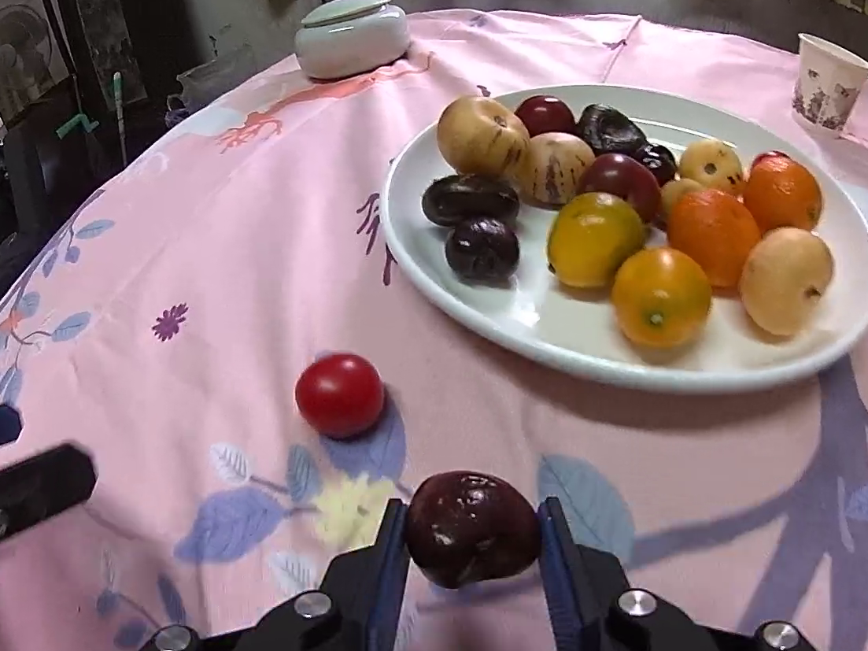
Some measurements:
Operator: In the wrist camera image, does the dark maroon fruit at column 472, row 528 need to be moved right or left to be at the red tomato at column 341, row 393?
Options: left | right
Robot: left
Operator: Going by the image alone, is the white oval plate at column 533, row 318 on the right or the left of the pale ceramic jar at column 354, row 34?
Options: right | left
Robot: right
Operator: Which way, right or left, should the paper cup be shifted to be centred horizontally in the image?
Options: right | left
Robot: left
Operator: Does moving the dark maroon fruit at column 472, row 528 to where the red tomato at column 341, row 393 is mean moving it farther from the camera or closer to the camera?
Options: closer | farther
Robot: farther
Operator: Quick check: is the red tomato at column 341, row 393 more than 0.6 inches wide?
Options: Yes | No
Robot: Yes
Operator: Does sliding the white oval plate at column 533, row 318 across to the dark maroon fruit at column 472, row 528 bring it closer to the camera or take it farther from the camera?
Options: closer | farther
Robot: closer
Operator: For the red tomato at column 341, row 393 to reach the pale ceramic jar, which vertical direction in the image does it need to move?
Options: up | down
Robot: up
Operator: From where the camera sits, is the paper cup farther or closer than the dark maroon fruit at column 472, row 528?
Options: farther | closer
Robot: farther
